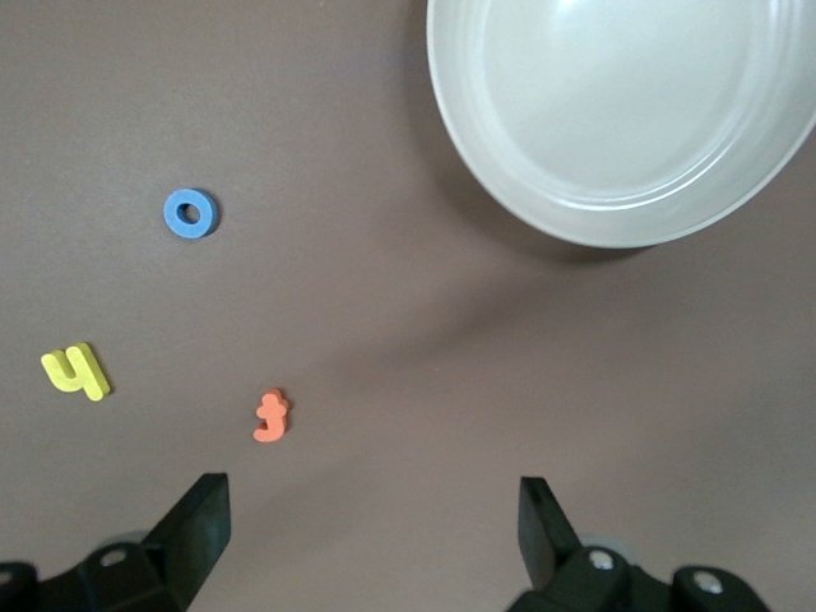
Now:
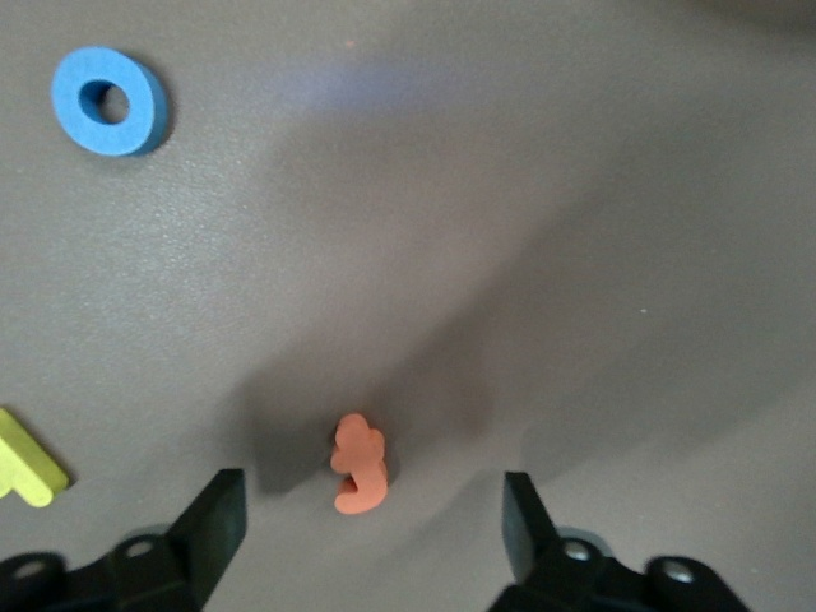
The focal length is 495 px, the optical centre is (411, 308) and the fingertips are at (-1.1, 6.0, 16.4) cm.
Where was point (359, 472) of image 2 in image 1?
[270, 419]
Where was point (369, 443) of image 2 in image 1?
[279, 405]
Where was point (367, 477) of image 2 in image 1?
[274, 423]
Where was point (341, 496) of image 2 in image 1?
[257, 431]
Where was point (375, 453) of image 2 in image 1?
[281, 411]
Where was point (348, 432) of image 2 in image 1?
[269, 398]
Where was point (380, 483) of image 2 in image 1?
[281, 427]
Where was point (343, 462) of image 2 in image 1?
[263, 412]
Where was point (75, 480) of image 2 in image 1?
[114, 390]
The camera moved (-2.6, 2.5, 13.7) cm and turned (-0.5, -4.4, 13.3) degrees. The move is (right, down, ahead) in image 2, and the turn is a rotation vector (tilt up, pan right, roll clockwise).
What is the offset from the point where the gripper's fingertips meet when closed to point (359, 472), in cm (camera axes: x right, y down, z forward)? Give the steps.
Same point in image 1: (270, 419)
Lens distortion: small
Corrected for the turn = (270, 419) rotated by (0.5, 4.4, -13.3) degrees = (338, 437)
Shift in y = 437 - 472 = -35 px
Pixels from centre = 437 - 308 = 129 px
Depth = (focal length × move down - pixels from centre × move ahead) / shift = (495 × 2.5 - 129 × 13.7) / (-35) = (1237.5 - 1767.3) / (-35) = -529.8 / (-35) = 15.1 cm
Right of the camera = (x - centre x) × depth / focal length = (359 - 411) × 15.1 / 495 = -1.6 cm
Down from the camera = (y - centre y) × depth / focal length = (472 - 308) × 15.1 / 495 = 5.0 cm
From the fingertips = (right, down, depth) - fingertips = (-1.6, 5.0, 15.1) - (-1.1, 6.0, 16.4) = (-0.5, -1.0, -1.3) cm
Between the fingers? maybe
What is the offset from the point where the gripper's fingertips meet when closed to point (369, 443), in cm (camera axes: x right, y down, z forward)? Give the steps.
Same point in image 1: (279, 405)
Lens distortion: small
Corrected for the turn = (279, 405) rotated by (0.5, 4.4, -13.3) degrees = (344, 422)
Shift in x = 344 - 369 = -25 px
Pixels from centre = 344 - 411 = -67 px
Depth = (focal length × move right - pixels from centre × move ahead) / shift = (495 × (-2.6) - (-67) × 13.7) / (-25) = (-1287 - (-917.9)) / (-25) = -369.1 / (-25) = 14.8 cm
Right of the camera = (x - centre x) × depth / focal length = (369 - 411) × 14.8 / 495 = -1.3 cm
Down from the camera = (y - centre y) × depth / focal length = (443 - 308) × 14.8 / 495 = 4.0 cm
From the fingertips = (right, down, depth) - fingertips = (-1.3, 4.0, 14.8) - (-1.1, 6.0, 16.4) = (-0.2, -2.0, -1.6) cm
Between the fingers? no
